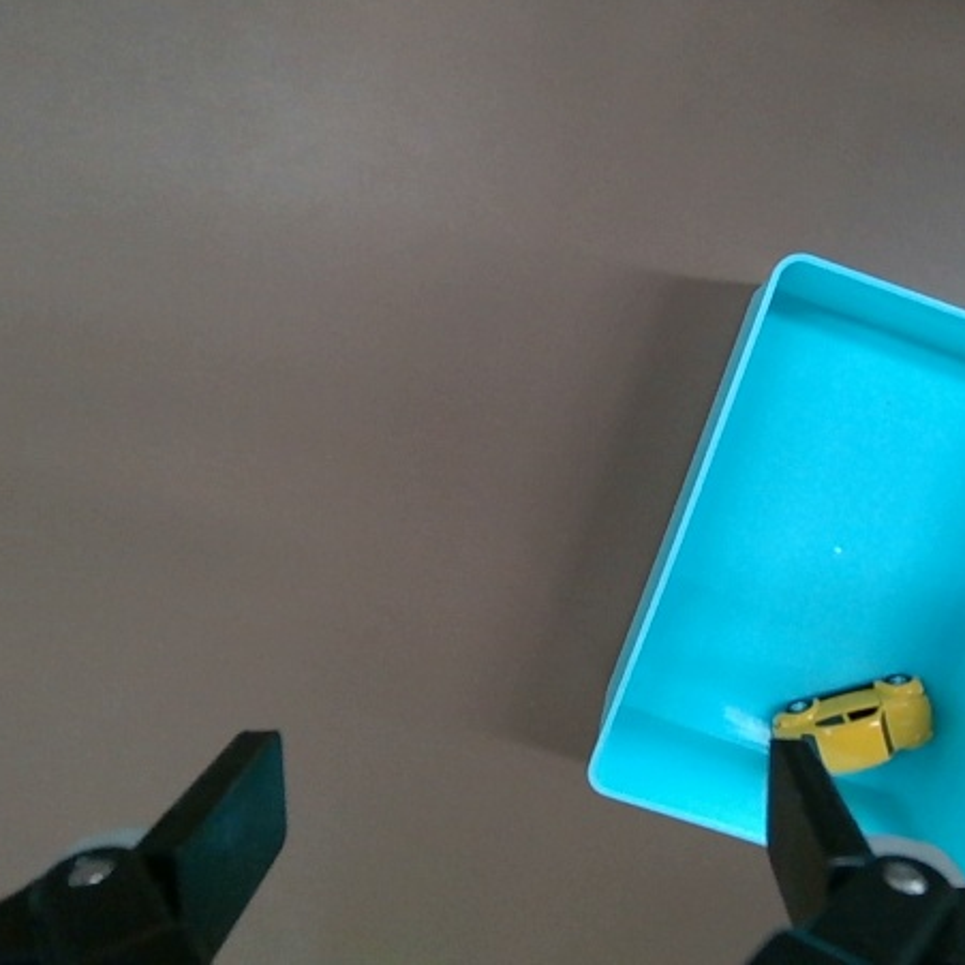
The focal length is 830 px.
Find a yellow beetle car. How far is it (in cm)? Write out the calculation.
Position in the image: (861, 724)
Opposite edges: (844, 690), (865, 768)
Span in the image = √((865 − 844)² + (768 − 690)²) = 81 px
Physical span ≈ 5.0 cm
Distance = focal length × physical span ÷ span in the image = 830 × 5.0 ÷ 81 = 51.2 cm
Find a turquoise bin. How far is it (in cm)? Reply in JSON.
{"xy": [927, 488], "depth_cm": 53.5}
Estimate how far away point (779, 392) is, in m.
0.529
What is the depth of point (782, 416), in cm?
53.2
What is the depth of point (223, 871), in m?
0.125
